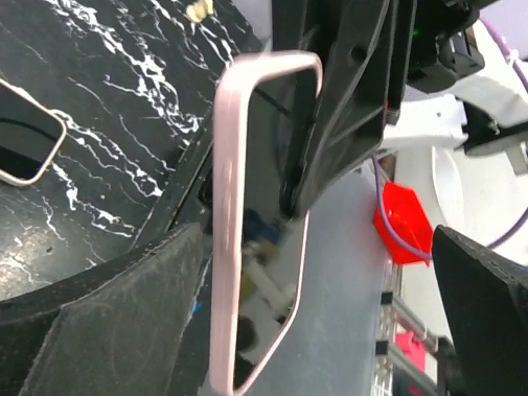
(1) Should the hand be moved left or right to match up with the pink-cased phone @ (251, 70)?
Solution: Left
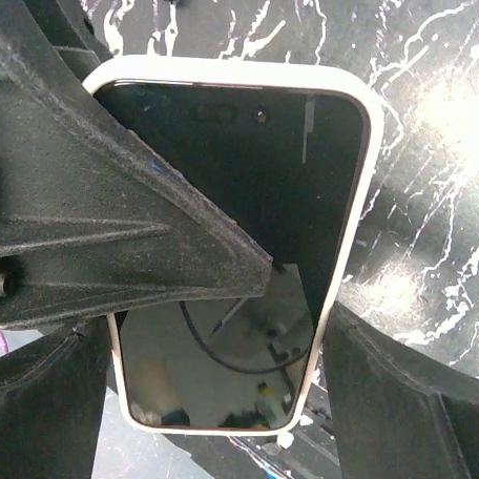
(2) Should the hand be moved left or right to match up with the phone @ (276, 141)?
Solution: Right
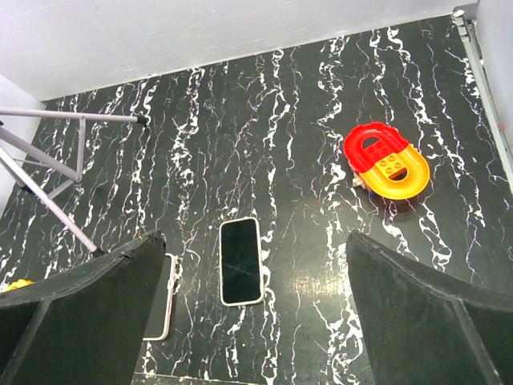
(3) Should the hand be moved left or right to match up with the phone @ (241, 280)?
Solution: Left
